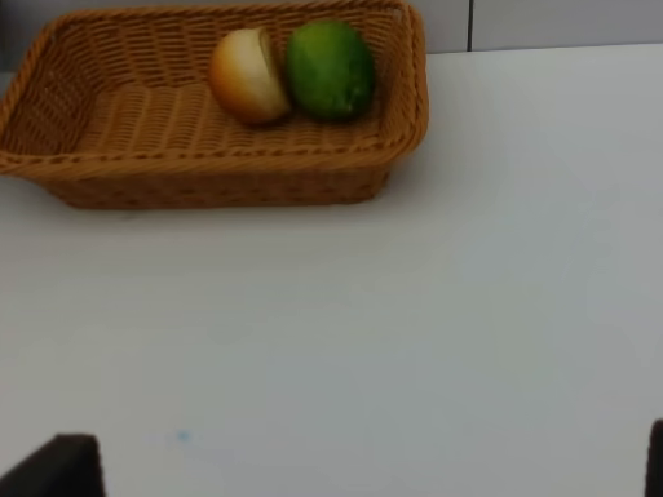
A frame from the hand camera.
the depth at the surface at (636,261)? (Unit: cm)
It's about 45.6cm away.
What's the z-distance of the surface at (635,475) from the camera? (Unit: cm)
It's roughly 36.2cm from the lens.
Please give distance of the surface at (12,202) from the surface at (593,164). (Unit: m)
I get 0.396m.
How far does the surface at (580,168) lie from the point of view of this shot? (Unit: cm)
51.8cm from the camera.
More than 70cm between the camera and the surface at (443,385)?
No
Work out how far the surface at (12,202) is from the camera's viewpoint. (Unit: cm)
Close to 54.7cm.
